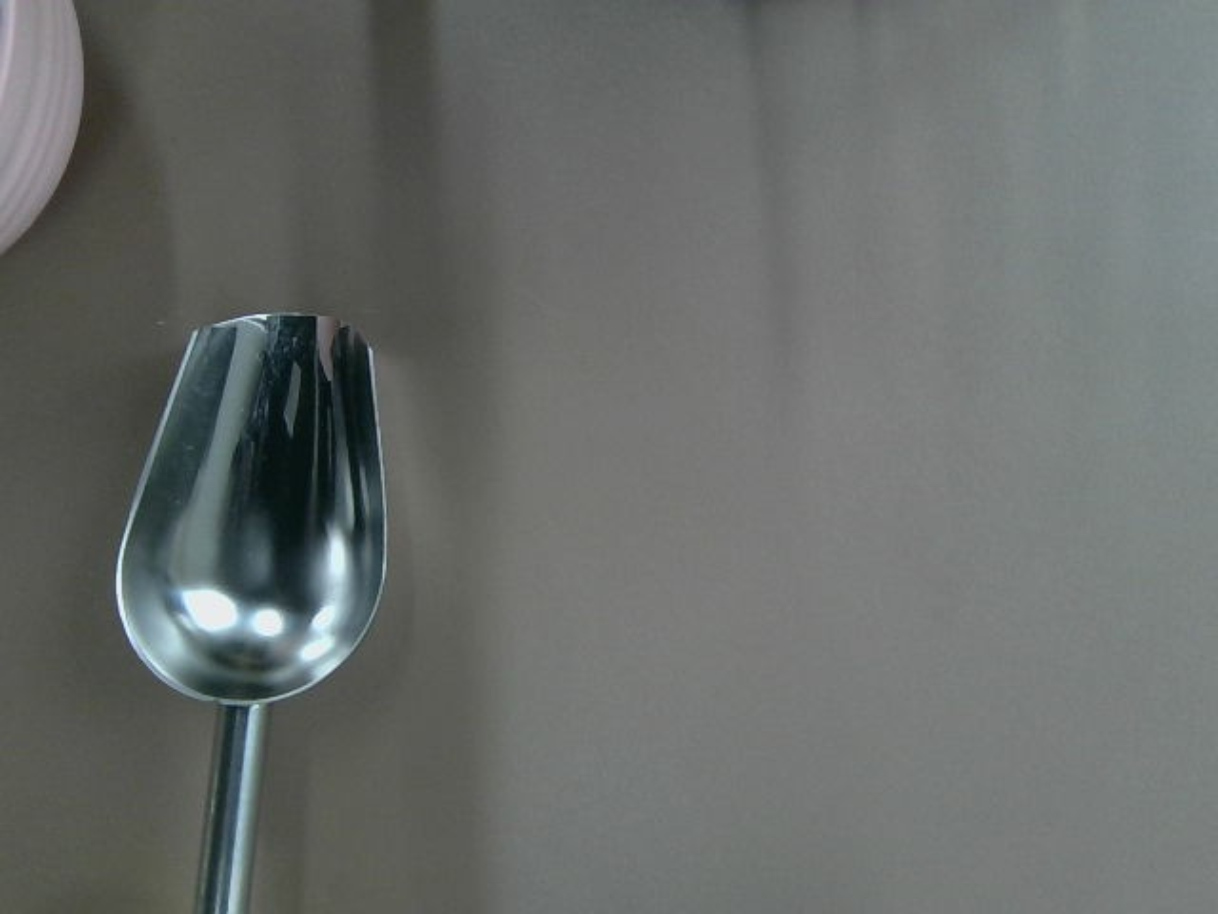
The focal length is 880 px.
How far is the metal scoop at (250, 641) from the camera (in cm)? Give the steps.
Physical size ~ 20.7 cm
Edge pixels: (250, 317), (250, 874)
Size in pixels = 874 - 317 = 557 px
Depth = focal length * physical size / size in pixels = 880 * 20.7 / 557 = 32.7 cm
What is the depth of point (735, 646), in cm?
35.9
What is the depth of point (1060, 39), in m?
0.346
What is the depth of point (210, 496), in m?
0.322
